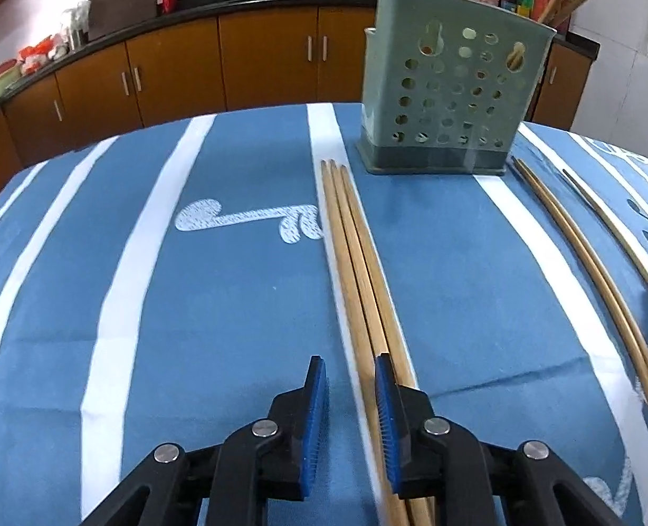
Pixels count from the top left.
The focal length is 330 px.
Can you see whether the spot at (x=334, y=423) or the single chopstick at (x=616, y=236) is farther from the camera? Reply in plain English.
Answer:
For the spot at (x=334, y=423) versus the single chopstick at (x=616, y=236), the deeper object is the single chopstick at (x=616, y=236).
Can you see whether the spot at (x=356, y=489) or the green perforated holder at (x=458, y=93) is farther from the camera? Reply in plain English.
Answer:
For the spot at (x=356, y=489) versus the green perforated holder at (x=458, y=93), the deeper object is the green perforated holder at (x=458, y=93).
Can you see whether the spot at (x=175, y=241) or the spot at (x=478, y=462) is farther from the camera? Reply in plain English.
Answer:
For the spot at (x=175, y=241) versus the spot at (x=478, y=462), the deeper object is the spot at (x=175, y=241).
